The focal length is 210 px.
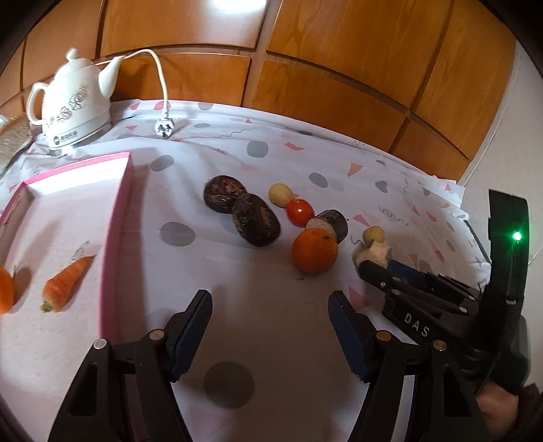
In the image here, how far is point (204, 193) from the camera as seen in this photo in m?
0.189

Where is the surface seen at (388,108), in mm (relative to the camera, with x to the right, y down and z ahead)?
(283, -306, 370)

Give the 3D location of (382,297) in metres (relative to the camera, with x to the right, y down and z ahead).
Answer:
(0.113, 0.060, 0.180)

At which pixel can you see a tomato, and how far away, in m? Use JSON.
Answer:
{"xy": [299, 213], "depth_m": 0.204}

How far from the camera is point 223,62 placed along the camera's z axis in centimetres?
29.6

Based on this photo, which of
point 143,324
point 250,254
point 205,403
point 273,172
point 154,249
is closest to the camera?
point 205,403

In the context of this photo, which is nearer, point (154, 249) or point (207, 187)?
point (154, 249)

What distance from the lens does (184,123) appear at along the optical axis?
32.5cm

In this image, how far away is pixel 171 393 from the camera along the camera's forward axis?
48 mm

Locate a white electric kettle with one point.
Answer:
[73, 102]

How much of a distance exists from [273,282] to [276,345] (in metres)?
0.051

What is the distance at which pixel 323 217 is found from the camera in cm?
18.7

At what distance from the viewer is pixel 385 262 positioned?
0.566ft

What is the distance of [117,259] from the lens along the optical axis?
0.127 meters

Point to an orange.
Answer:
(5, 289)

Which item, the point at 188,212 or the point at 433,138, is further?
the point at 433,138

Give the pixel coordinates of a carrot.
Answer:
(66, 282)

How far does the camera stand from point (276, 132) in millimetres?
361

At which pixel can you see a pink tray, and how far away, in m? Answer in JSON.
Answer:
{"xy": [115, 218], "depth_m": 0.132}

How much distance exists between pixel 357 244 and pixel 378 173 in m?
0.189

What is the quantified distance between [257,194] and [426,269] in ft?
0.829

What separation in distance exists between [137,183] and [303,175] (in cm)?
22.0

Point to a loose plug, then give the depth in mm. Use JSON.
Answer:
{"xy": [165, 128], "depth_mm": 270}
